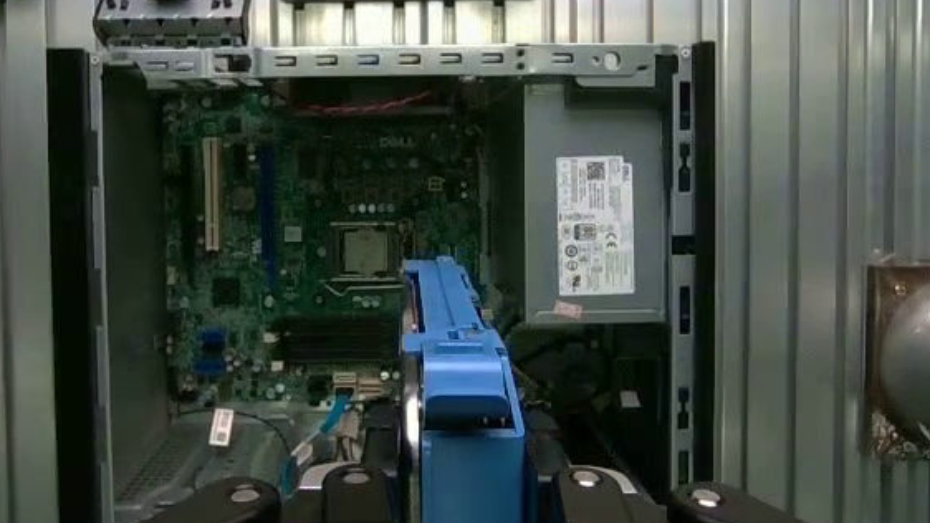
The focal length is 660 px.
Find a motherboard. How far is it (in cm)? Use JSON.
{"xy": [300, 207], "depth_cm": 50.4}
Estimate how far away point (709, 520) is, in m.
0.100
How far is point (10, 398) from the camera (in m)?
0.524
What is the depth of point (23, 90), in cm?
51.8
